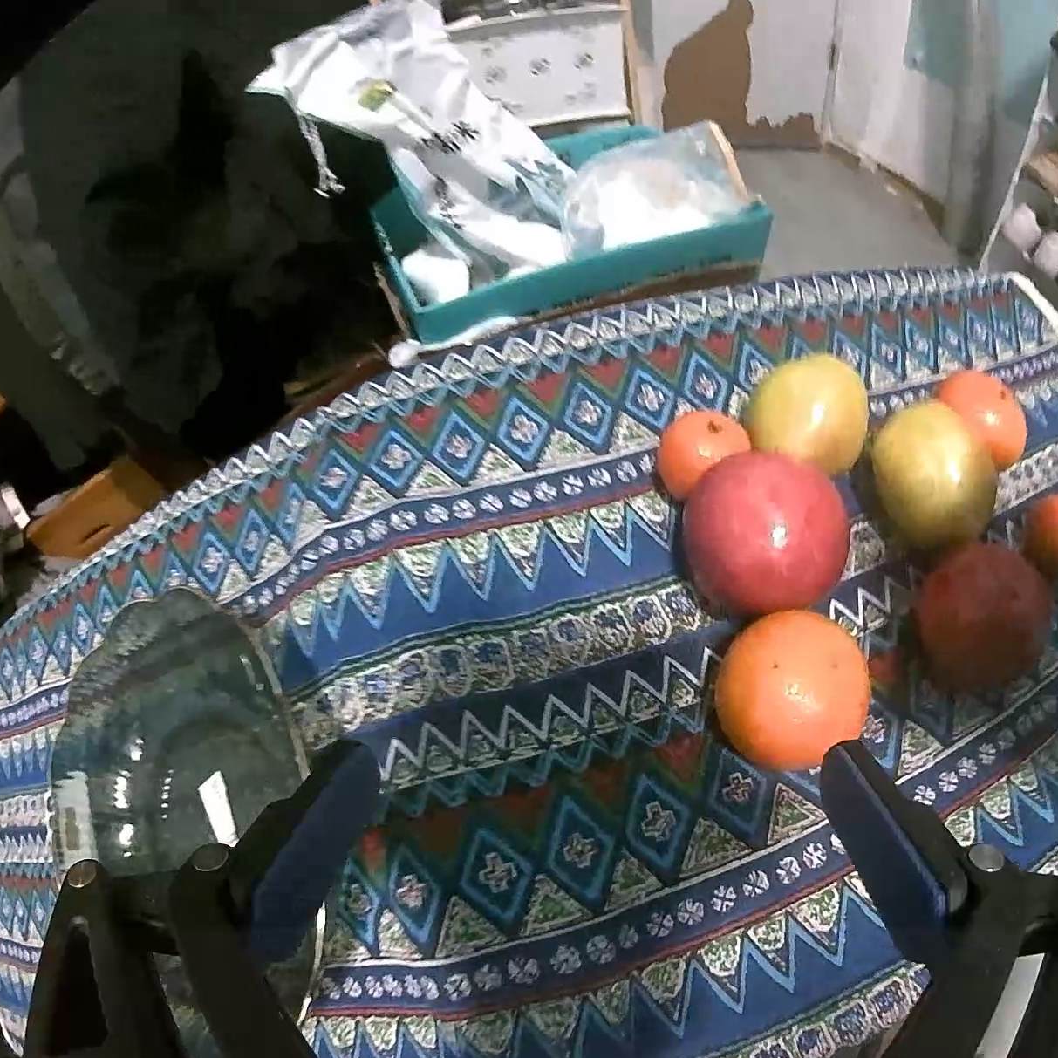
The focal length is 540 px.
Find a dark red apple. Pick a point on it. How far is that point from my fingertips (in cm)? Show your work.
Where the fingertips would meet: pixel (595, 727), depth ≈ 13.1 cm
Dark red apple: pixel (767, 517), depth ≈ 18.8 cm
Ahead = object depth - fingertip depth = 18.8 - 13.1 = 5.7 cm
Right of the fingertips ≈ 6.3 cm
Down from the fingertips ≈ -6.1 cm
Distance = √(ahead² + right² + down²) = √(5.7² + 6.3² + (-6.1)²) = 10.5 cm
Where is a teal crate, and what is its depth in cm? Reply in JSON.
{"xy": [733, 242], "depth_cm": 41.2}
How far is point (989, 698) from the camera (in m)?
0.213
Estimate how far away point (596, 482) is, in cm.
27.1
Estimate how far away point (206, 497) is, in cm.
27.3
